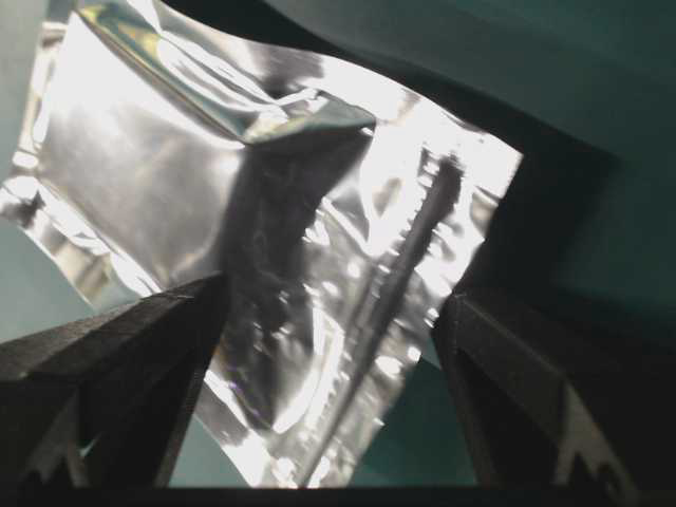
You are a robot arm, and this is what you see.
**Question:** How far back from the lens is the spot at (320, 381)?
**Answer:** 7.1 inches

**Question:** Tell me how far it is between the spot at (320, 381) and the spot at (267, 233).
**Answer:** 1.7 inches

**Question:** Looking from the camera, how much further away is the spot at (267, 233) than the spot at (548, 280)?
**Answer:** 1.8 inches

**Question:** Taking the spot at (458, 442) as the closer one, how much farther is the spot at (121, 104)?
**Answer:** 2.4 inches

